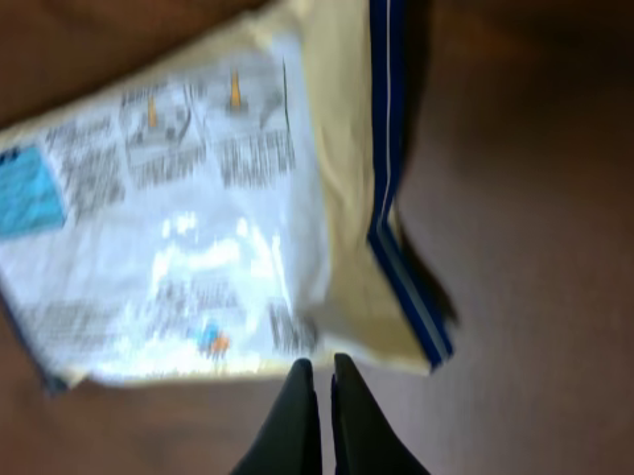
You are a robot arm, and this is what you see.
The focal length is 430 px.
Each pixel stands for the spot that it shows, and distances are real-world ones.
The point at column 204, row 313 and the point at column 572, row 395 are 13.7 centimeters apart.
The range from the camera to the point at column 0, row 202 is 18.7 centimeters.
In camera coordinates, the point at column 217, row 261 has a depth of 14.6 centimeters.
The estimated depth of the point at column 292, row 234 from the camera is 13.7 centimeters.
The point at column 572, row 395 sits 15.6 centimeters from the camera.
